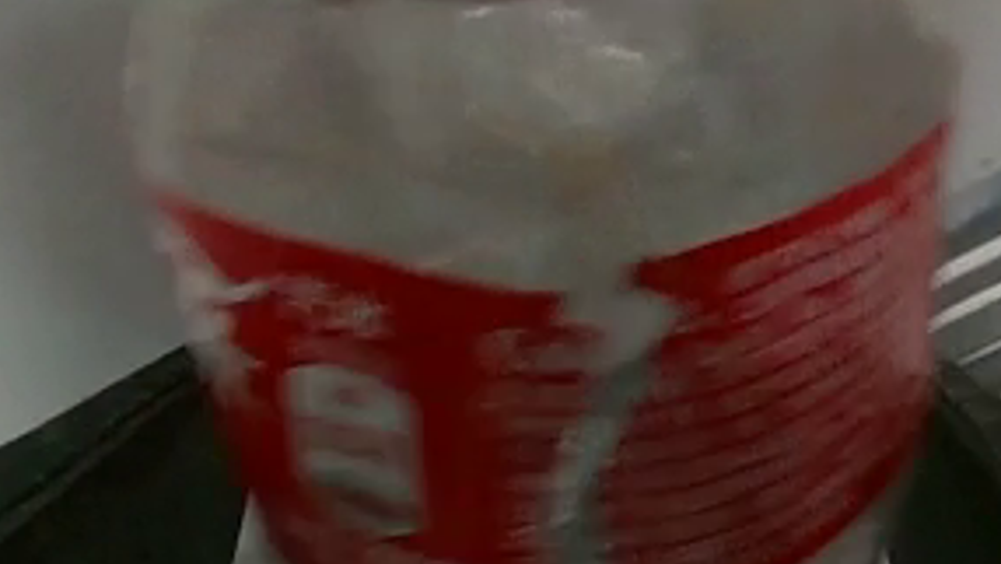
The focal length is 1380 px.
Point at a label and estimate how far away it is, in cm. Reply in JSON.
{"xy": [498, 467], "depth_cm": 10.1}
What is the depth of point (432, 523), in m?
0.10
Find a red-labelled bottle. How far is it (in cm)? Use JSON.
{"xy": [544, 103], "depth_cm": 9.7}
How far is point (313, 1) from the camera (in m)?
0.10
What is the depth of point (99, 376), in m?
0.15
